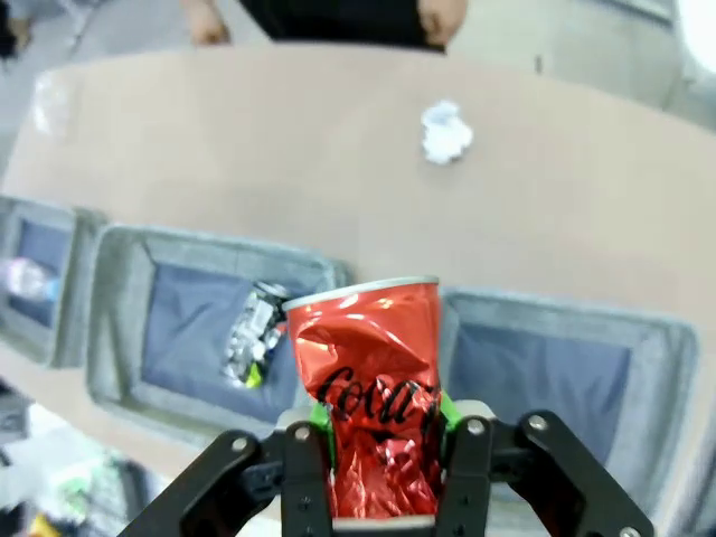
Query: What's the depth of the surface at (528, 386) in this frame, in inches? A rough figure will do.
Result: 15 inches
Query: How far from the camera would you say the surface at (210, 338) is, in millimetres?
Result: 456 millimetres
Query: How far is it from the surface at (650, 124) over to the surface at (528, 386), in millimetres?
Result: 360 millimetres
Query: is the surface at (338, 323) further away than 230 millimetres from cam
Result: no
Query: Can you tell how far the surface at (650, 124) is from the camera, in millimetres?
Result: 394 millimetres
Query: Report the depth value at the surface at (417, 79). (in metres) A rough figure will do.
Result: 0.45 metres
